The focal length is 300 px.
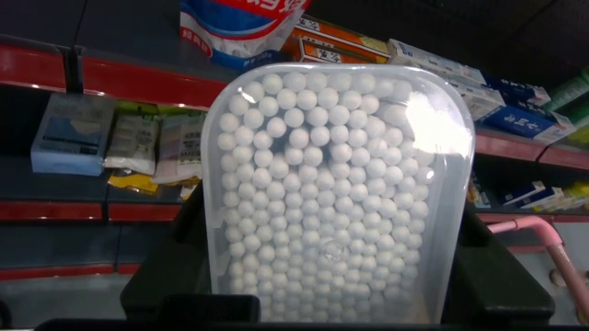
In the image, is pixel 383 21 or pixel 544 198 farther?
pixel 544 198

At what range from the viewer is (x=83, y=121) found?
2.178ft

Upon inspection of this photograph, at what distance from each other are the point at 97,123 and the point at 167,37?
42.0 centimetres

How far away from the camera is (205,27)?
13.63 inches

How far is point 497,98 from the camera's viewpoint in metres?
0.547

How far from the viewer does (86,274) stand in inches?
37.47

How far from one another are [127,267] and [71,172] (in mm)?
451

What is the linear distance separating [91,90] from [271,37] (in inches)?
8.38

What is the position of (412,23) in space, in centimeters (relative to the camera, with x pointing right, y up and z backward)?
(27.9, 33.3, -69.7)

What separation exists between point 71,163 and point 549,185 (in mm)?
1521

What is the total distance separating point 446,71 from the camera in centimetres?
51.7

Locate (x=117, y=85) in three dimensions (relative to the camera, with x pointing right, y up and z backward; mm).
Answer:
(-194, 92, -337)

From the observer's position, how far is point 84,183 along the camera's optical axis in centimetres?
64.9

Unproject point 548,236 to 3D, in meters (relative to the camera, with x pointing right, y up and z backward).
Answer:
(0.496, -0.133, -0.582)

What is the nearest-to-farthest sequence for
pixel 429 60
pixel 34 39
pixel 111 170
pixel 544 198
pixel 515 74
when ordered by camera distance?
pixel 34 39 → pixel 429 60 → pixel 111 170 → pixel 515 74 → pixel 544 198

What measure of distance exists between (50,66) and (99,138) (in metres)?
0.389

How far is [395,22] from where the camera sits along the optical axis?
0.683 meters

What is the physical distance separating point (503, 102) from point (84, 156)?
2.724ft

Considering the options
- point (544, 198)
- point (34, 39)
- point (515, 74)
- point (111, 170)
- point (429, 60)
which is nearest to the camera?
point (34, 39)

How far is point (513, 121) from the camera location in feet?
1.926

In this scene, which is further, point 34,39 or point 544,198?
point 544,198

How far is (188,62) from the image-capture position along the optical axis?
0.361 metres
